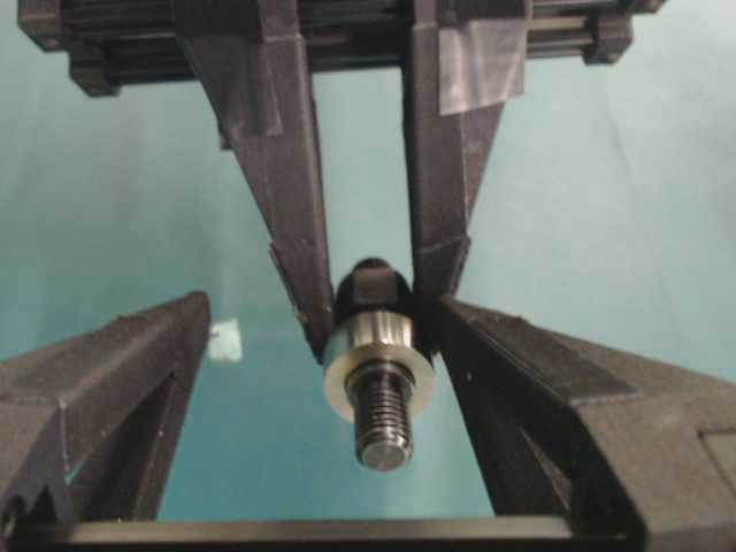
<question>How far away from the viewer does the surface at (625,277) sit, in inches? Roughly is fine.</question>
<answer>It's roughly 11 inches from the lens.</answer>
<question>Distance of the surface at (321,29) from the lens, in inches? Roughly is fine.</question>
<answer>I'd estimate 6 inches.</answer>
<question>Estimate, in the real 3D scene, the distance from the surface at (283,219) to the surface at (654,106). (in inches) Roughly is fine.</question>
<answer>Close to 10 inches.</answer>
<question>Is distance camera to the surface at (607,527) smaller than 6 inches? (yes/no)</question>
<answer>yes</answer>
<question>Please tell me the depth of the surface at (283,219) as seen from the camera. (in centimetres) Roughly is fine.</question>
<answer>It's roughly 13 centimetres from the lens.</answer>
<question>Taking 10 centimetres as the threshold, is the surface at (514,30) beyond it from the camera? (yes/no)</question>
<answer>yes</answer>
